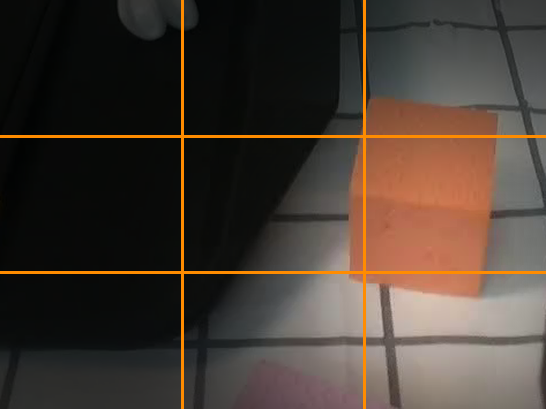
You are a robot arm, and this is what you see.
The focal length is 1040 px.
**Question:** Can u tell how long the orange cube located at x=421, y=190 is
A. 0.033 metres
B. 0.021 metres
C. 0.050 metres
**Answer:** C.

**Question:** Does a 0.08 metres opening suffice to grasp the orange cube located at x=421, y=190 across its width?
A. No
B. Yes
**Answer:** B.

